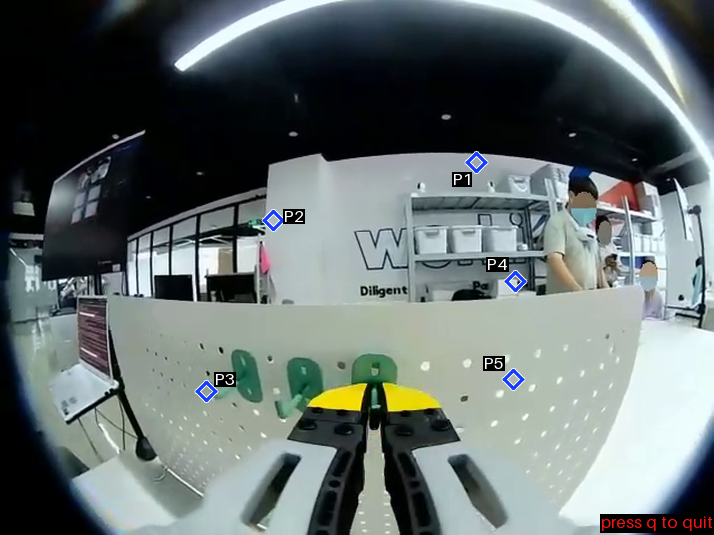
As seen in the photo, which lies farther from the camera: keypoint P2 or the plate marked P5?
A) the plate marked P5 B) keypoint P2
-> B
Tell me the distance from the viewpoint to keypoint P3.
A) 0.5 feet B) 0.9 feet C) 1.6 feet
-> A
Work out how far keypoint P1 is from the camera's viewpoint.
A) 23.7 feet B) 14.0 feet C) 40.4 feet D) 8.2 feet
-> D
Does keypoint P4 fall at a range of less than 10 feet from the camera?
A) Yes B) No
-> A
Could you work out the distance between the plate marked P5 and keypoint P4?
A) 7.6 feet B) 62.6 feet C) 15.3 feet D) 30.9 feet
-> A
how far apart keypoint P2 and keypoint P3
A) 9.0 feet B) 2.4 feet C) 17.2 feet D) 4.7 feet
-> A
